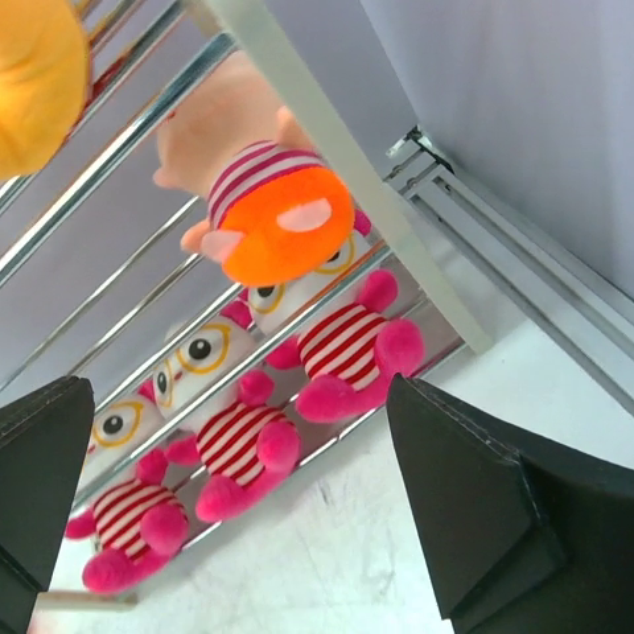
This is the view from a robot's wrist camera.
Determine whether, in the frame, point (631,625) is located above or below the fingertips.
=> In the frame, point (631,625) is below the fingertips.
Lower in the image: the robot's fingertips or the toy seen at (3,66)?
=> The robot's fingertips are lower in the image.
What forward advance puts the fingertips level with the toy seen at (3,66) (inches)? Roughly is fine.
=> 4 inches.
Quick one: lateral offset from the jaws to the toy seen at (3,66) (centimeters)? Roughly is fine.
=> About 8 centimeters left.
